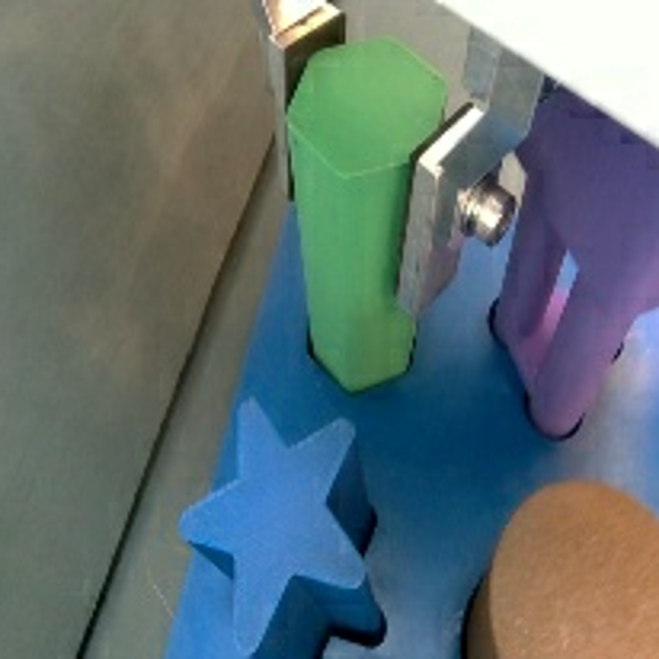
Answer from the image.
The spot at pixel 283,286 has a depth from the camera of 20.0 cm.
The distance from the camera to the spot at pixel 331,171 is 12.2 cm.
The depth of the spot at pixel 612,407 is 16.1 cm.
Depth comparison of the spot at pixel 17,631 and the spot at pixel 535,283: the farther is the spot at pixel 17,631.
